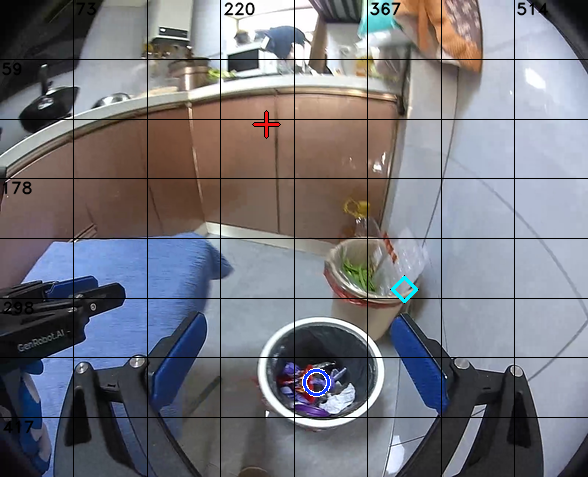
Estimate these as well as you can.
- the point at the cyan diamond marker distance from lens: 55.4 cm
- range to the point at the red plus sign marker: 79.4 cm
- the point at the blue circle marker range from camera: 44.9 cm
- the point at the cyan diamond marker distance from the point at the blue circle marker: 32.8 cm
